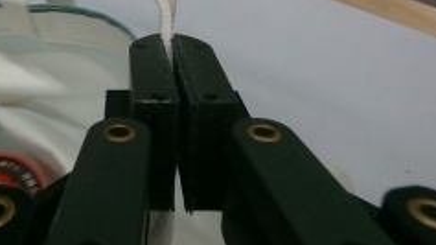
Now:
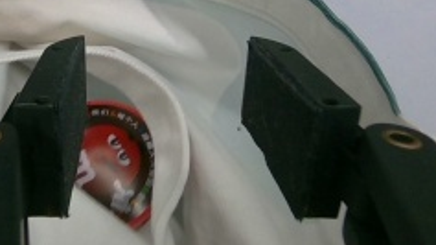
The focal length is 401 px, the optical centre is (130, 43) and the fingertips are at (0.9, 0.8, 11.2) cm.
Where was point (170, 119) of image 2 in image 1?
[45, 154]
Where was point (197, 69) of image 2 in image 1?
[68, 103]
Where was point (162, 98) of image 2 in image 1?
[40, 137]
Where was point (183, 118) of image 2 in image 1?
[59, 149]
